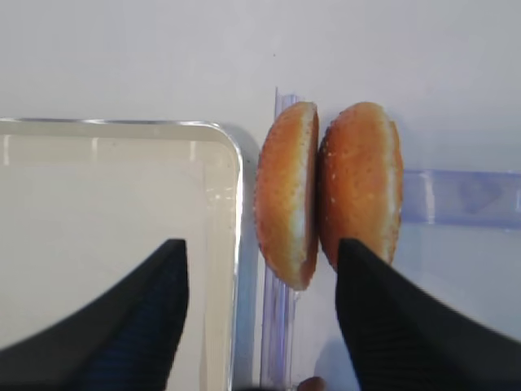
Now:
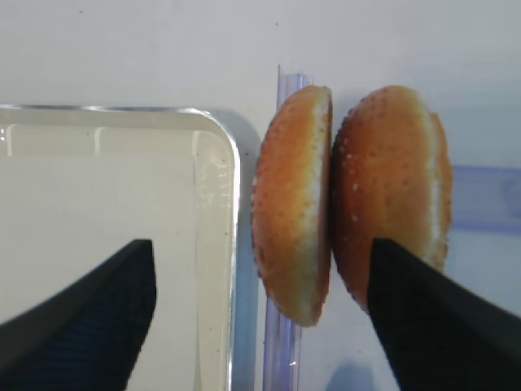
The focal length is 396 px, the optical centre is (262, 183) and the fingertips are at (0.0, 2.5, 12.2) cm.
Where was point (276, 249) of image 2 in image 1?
[273, 219]
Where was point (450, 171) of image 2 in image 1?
[402, 162]
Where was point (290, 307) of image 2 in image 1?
[283, 267]
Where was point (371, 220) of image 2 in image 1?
[344, 199]
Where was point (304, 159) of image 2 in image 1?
[294, 152]
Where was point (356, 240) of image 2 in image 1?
[334, 217]
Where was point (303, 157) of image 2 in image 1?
[293, 151]
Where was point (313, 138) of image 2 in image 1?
[301, 138]
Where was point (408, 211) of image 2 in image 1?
[370, 191]
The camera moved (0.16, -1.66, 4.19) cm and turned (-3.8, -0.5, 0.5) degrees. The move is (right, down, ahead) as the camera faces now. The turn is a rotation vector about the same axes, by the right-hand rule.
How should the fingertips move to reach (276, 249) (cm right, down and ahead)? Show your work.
Same point in image 1: (273, 219)
Lens distortion: small
Without the rotation = (273, 219) rotated by (3.8, 0.5, -0.5) degrees = (277, 193)
Disparity in y = 193 - 249 = -56 px
Pixels from centre = 193 - 183 = 10 px
Depth = (focal length × move down - pixels from centre × move ahead) / disparity = (396 × (-1.66) - 10 × 4.19) / (-56) = (-657.36 - 41.9) / (-56) = -699.26 / (-56) = 12.5 cm
Right of the camera = (x - centre x) × depth / focal length = (276 - 262) × 12.5 / 396 = 0.4 cm
Down from the camera = (y - centre y) × depth / focal length = (249 - 183) × 12.5 / 396 = 2.1 cm
From the fingertips = (right, down, depth) - fingertips = (0.4, 2.1, 12.5) - (0.0, 2.5, 12.2) = (0.4, -0.4, 0.3) cm
Would closing now pinch that exact spot? yes
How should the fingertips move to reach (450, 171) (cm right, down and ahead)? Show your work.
Same point in image 1: (402, 162)
Lens distortion: small
Without the rotation = (402, 162) rotated by (3.8, 0.5, -0.5) degrees = (406, 134)
Disparity in x = 406 - 450 = -44 px
Pixels from centre = 406 - 262 = 144 px
Depth = (focal length × move right - pixels from centre × move ahead) / disparity = (396 × 0.16 - 144 × 4.19) / (-44) = (63.36 - 603.36) / (-44) = -540 / (-44) = 12.3 cm
Right of the camera = (x - centre x) × depth / focal length = (450 - 262) × 12.3 / 396 = 5.8 cm
Down from the camera = (y - centre y) × depth / focal length = (171 - 183) × 12.3 / 396 = -0.4 cm
From the fingertips = (right, down, depth) - fingertips = (5.8, -0.4, 12.3) - (0.0, 2.5, 12.2) = (5.8, -2.9, 0.1) cm
Would closing now pinch that exact spot? no
